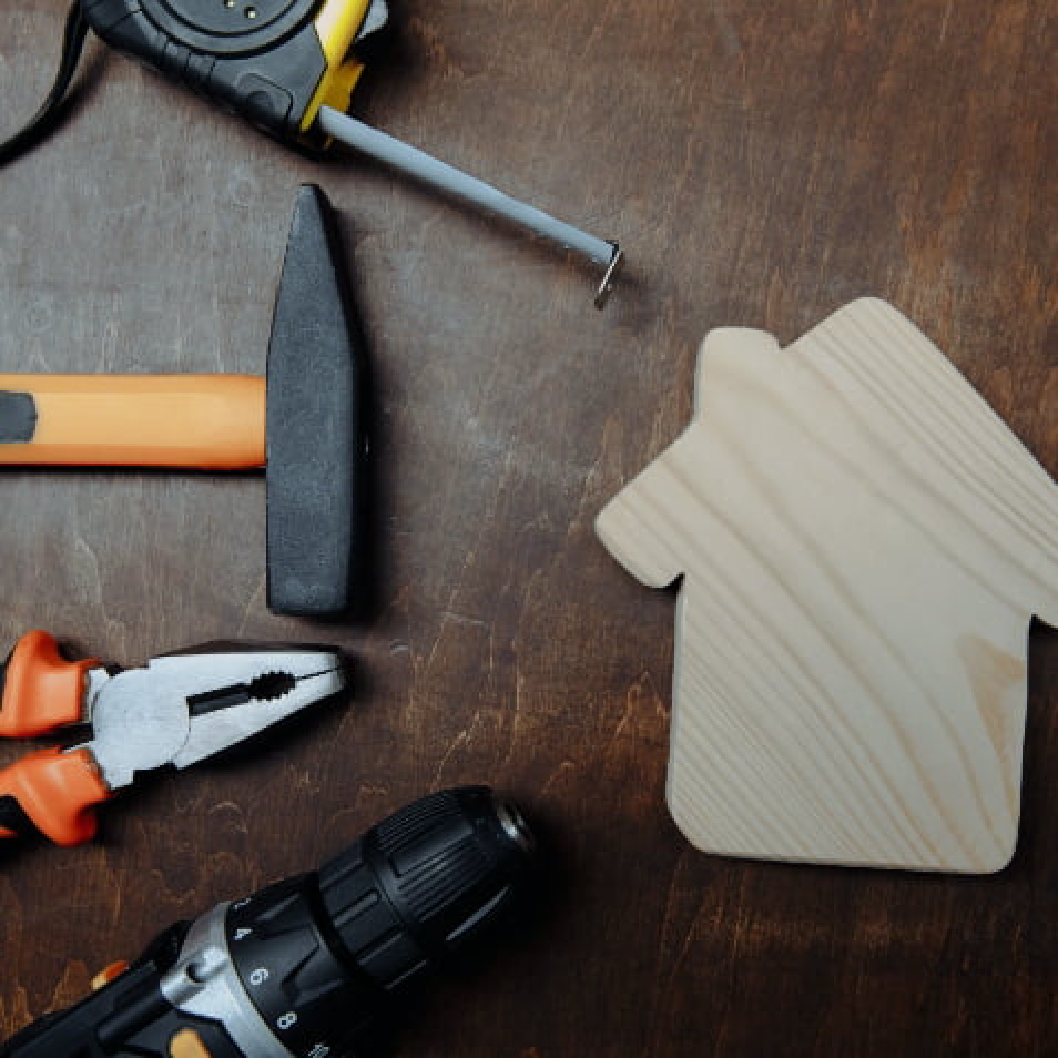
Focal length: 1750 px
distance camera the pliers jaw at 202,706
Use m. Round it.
0.44 m
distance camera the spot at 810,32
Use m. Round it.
0.46 m
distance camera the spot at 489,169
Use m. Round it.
0.46 m
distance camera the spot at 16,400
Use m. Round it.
0.43 m
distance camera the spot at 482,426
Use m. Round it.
0.46 m
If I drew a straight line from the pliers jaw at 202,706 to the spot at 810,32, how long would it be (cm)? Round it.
23 cm
